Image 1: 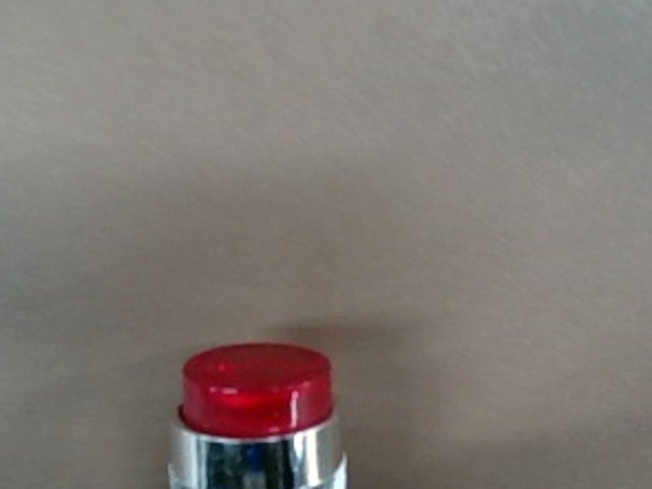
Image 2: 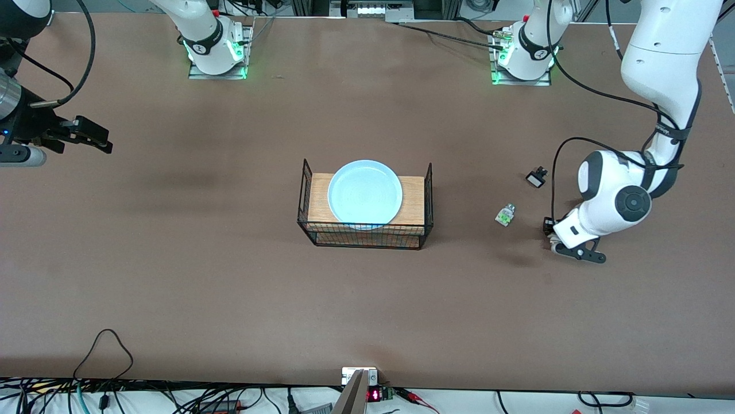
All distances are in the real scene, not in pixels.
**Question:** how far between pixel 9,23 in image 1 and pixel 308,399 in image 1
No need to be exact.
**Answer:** 80 mm

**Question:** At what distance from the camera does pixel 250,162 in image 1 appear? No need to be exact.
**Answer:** 148 mm

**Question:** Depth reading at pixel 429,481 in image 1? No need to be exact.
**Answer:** 158 mm

